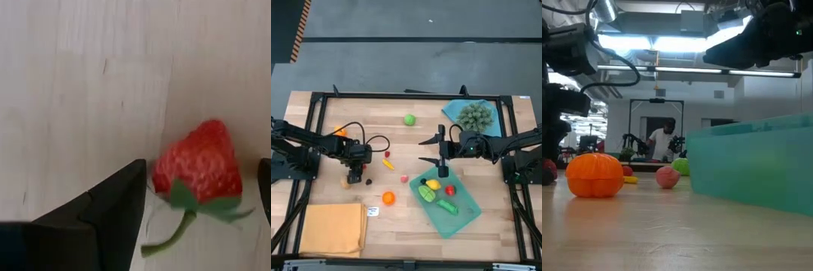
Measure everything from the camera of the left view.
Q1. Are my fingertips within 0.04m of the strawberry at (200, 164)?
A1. yes

